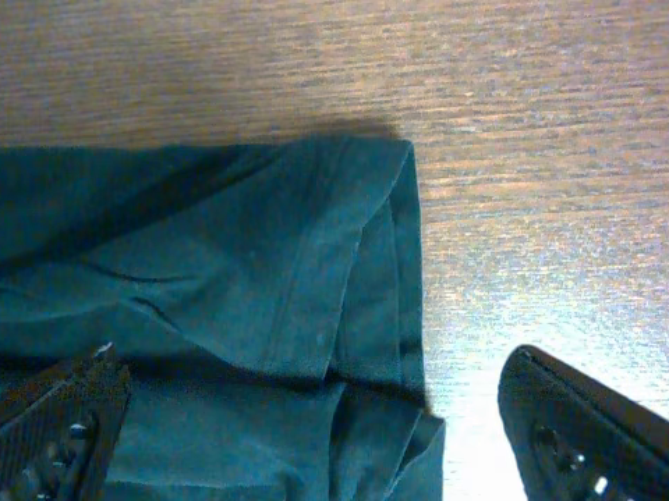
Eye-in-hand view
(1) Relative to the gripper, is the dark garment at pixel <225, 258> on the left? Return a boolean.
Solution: true
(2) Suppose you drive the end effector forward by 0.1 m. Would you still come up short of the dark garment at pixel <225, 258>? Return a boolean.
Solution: false
